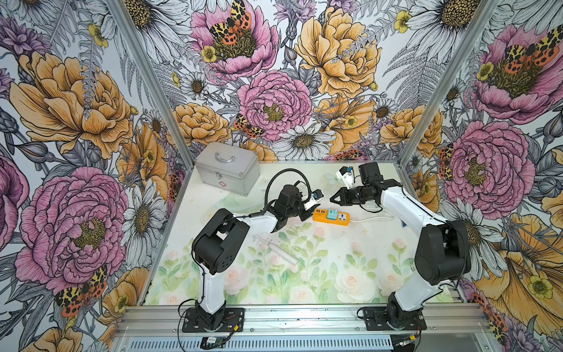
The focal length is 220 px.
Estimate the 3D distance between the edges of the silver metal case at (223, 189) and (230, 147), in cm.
20.6
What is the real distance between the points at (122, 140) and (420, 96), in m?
1.20
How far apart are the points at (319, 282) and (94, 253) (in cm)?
72.9
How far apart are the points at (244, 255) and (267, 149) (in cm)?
57.2
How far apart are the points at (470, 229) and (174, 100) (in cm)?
130.5
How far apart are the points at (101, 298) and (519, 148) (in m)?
1.31
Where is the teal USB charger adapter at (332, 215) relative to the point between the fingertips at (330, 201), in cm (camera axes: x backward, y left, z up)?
-5.2, -2.1, -6.5
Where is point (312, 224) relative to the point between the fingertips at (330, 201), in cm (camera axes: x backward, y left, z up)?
-9.7, 6.1, -11.4
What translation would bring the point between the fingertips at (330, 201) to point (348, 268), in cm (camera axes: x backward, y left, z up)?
2.4, -6.6, -26.3
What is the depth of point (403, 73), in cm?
90.7
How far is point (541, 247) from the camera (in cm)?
59.3
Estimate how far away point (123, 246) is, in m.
0.77
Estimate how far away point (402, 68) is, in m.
0.89
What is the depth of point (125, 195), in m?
0.78
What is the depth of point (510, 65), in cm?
66.5
